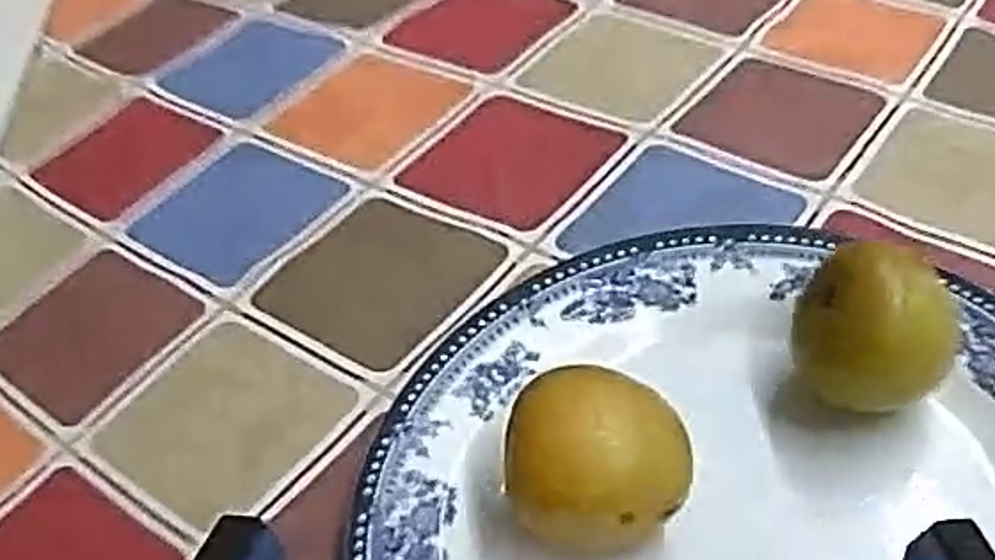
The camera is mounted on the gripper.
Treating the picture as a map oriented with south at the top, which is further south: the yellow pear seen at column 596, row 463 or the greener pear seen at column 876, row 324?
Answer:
the greener pear
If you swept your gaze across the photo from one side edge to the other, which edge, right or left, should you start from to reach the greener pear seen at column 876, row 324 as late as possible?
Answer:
left
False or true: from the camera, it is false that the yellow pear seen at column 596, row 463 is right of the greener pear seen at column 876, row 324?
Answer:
true
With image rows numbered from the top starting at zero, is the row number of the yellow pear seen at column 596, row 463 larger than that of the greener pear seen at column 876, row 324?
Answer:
yes
